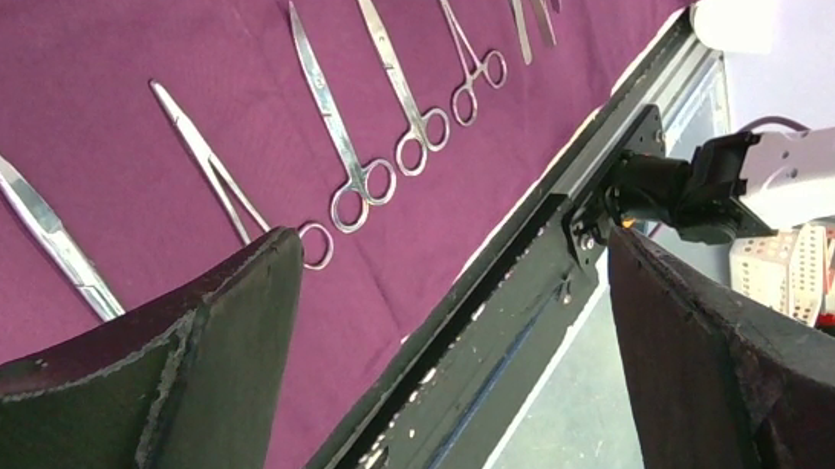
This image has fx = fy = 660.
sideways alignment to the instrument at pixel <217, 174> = 0.113 m left
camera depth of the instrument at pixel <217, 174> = 0.317 m
